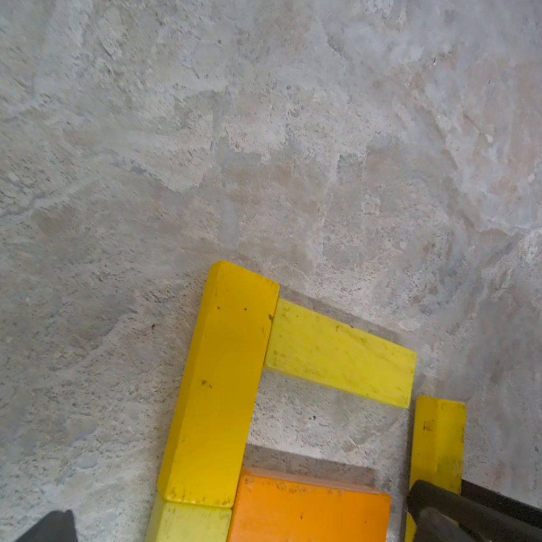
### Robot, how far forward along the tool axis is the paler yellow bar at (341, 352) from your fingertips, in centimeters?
7.8 cm.

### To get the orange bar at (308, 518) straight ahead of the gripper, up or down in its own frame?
Down.

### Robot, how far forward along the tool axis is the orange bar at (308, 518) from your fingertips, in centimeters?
3.8 cm.

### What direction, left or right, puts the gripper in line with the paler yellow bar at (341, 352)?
Right.

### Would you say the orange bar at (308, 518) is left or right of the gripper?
Right.

